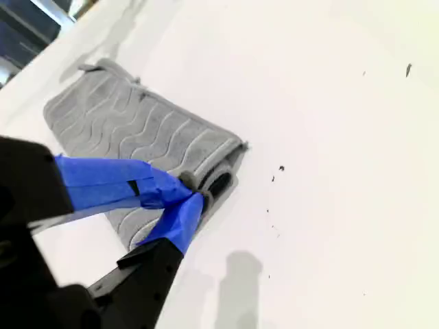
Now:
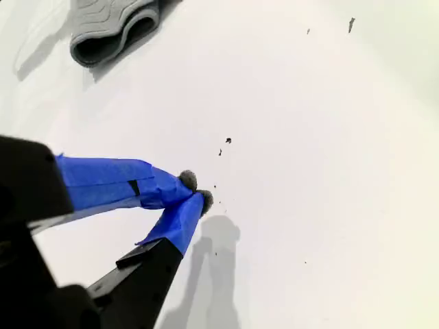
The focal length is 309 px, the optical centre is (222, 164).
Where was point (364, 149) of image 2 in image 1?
[421, 188]
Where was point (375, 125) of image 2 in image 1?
[432, 166]
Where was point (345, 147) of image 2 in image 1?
[401, 185]
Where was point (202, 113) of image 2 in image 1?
[255, 141]
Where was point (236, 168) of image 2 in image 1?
[288, 196]
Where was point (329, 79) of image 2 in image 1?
[385, 118]
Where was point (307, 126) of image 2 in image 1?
[362, 161]
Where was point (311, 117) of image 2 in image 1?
[366, 153]
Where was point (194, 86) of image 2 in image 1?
[249, 116]
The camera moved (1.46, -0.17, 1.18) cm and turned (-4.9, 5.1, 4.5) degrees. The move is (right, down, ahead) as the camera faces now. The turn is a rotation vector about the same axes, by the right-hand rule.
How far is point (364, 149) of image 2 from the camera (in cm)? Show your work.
Match in image 1: (421, 188)
Lens distortion: small
Corrected for the turn = (421, 188) rotated by (4.9, -5.1, -4.5) degrees = (384, 147)
Disparity in x = 384 - 364 = 20 px
Pixels from centre = 384 - 222 = 162 px
Depth = (focal length * move right - pixels from centre * move ahead) / disparity = (309 * 1.46 - 162 * 1.18) / 20 = (451.14 - 191.16) / 20 = 259.98 / 20 = 13.0 cm
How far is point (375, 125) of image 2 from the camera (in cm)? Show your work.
Match in image 1: (432, 166)
Lens distortion: small
Corrected for the turn = (432, 166) rotated by (4.9, -5.1, -4.5) degrees = (393, 125)
Disparity in x = 393 - 375 = 18 px
Pixels from centre = 393 - 222 = 171 px
Depth = (focal length * move right - pixels from centre * move ahead) / disparity = (309 * 1.46 - 171 * 1.18) / 18 = (451.14 - 201.78) / 18 = 249.36 / 18 = 13.9 cm
